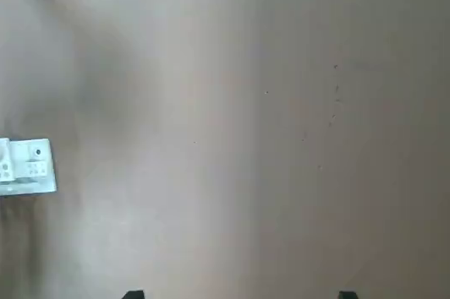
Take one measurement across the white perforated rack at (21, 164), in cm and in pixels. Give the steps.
Physical size ≈ 9.9 cm
Opposite edges: (23, 141), (23, 193)
Size in pixels = 193 − 141 = 52 px
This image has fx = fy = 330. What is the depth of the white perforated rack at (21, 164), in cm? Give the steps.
Distance from the camera = focal length × physical size ÷ size in pixels = 330 × 9.9 ÷ 52 = 62.8 cm
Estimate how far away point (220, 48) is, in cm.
57.3
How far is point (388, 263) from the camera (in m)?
0.594
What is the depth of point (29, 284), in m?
0.652
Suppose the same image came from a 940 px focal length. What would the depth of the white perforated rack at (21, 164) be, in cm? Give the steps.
Distance from the camera = focal length × physical size ÷ size in pixels = 940 × 9.9 ÷ 52 = 179.0 cm
